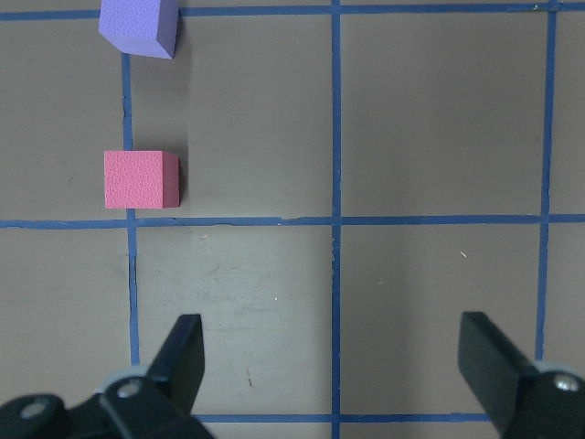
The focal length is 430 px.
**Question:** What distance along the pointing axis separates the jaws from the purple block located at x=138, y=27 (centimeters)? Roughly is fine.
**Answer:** Around 30 centimeters forward.

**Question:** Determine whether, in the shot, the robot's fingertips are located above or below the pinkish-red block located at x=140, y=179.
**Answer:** The robot's fingertips appear below the pinkish-red block located at x=140, y=179 in the shot.

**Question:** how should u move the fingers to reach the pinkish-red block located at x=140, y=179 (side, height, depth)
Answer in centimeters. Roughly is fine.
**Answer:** To get to the pinkish-red block located at x=140, y=179: 18 centimeters left, 2 centimeters up and 29 centimeters forward.

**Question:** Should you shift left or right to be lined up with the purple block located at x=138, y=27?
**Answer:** Confirmed: left.

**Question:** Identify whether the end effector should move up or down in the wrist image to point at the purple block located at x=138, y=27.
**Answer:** Needs to go up.

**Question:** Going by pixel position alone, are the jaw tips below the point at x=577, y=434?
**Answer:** No.

